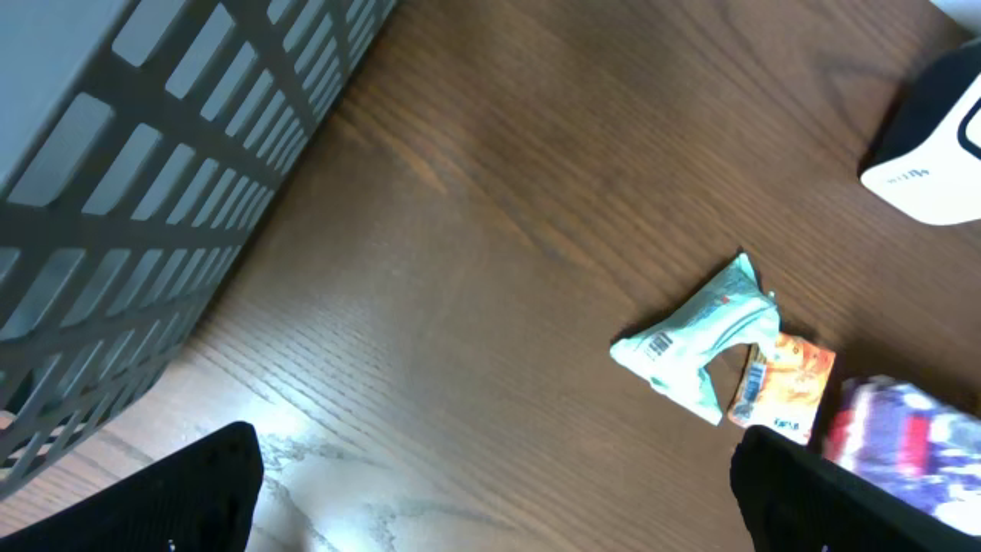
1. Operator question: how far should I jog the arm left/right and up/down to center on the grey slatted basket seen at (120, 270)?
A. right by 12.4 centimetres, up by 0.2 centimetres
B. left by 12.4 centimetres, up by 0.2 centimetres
B
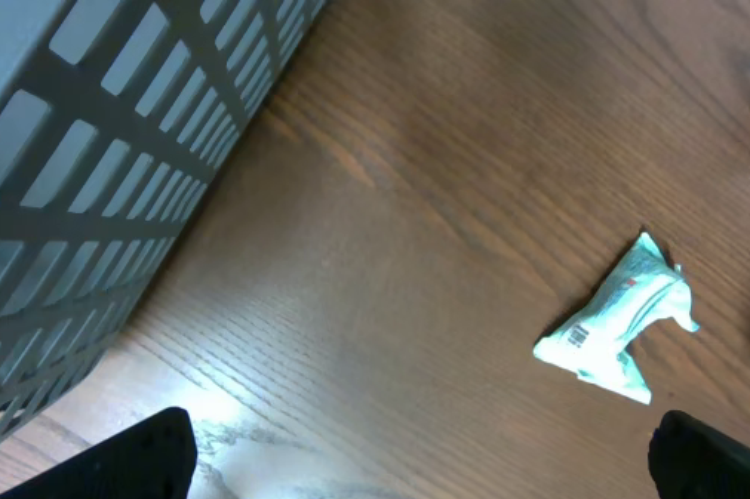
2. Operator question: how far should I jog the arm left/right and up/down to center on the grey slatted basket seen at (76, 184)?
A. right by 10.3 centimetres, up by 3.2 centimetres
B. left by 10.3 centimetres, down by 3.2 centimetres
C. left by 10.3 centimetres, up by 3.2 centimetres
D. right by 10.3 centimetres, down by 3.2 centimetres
C
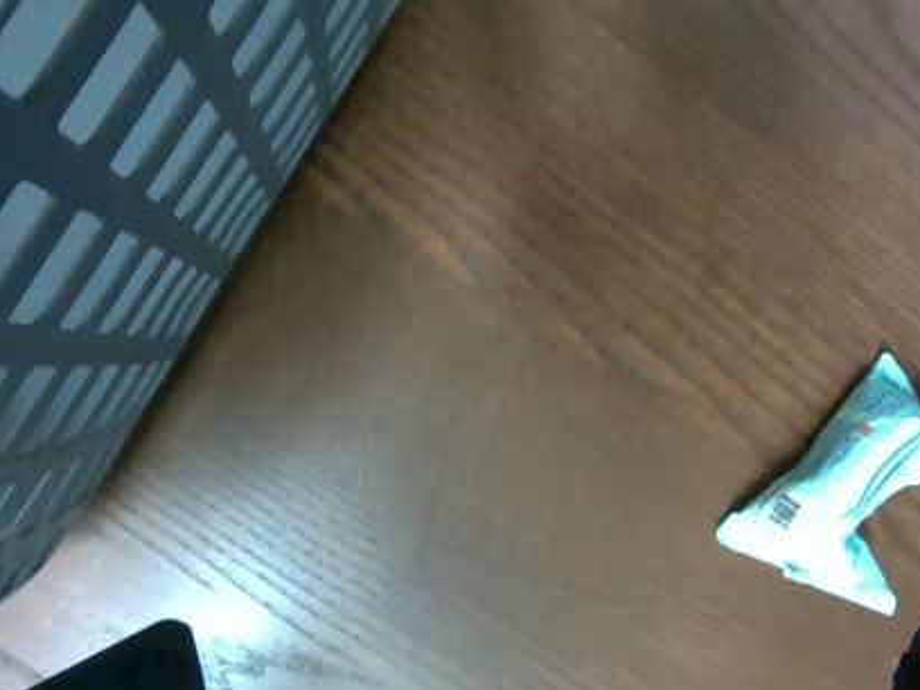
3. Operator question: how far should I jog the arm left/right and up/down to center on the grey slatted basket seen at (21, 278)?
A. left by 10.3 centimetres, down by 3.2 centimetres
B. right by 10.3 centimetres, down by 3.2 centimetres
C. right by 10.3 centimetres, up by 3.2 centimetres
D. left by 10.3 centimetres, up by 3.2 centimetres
D
